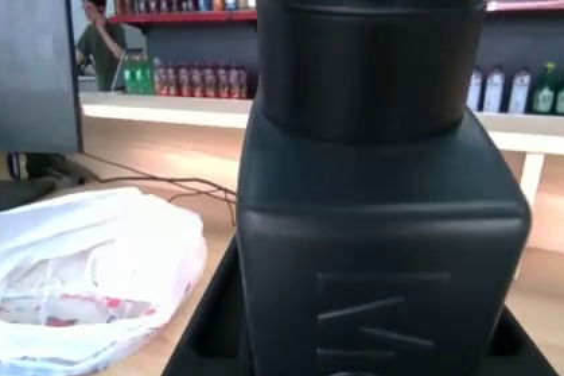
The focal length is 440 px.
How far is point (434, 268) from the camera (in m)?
0.058
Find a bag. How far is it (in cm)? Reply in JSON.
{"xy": [37, 287], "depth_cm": 54.2}
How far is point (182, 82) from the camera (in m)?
2.131
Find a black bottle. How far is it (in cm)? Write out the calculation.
Location: (384, 223)
Endpoints: (238, 215), (529, 215)
Apparent size = 529 - 238 = 291 px
Real size ≈ 3.7 cm
Depth = focal length · real size / apparent size = 440 · 3.7 / 291 = 5.6 cm
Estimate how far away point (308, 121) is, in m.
0.064
